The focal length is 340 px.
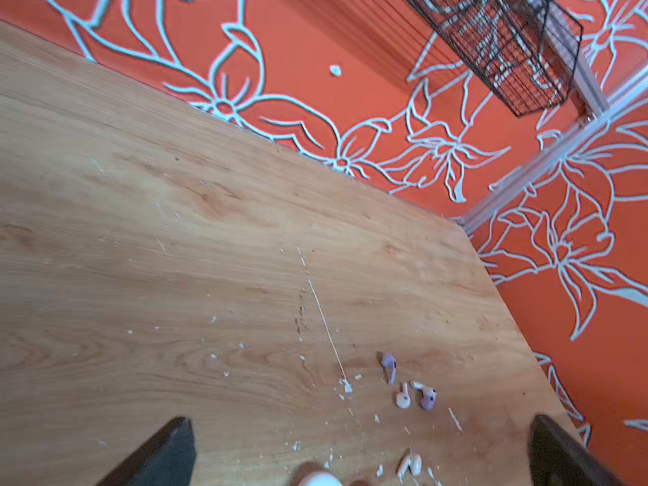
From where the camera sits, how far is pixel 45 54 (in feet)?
1.260

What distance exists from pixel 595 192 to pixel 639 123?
6.12 inches

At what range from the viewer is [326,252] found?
1.553ft

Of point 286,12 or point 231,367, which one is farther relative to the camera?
point 286,12

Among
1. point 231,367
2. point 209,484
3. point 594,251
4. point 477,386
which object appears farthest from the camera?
point 594,251

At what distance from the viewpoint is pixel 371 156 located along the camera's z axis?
67.1cm

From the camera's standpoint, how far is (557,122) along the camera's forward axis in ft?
2.384

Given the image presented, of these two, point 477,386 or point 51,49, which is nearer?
point 51,49

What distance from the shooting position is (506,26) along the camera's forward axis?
50.7 cm

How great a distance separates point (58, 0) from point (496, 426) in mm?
730

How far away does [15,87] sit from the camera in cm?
34.1

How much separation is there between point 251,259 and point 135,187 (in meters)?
0.129

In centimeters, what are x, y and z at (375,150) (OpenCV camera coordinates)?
(10.6, -17.1, 66.6)

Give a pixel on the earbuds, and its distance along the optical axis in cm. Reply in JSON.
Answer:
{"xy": [410, 463], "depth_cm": 34.4}

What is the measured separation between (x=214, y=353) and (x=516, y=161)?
0.805m

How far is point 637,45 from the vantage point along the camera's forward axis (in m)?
0.606

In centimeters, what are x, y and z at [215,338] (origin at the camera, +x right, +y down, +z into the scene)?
(-9.2, 7.7, 31.1)

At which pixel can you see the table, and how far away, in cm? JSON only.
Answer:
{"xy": [73, 261], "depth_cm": 28.2}

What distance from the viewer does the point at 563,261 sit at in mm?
741
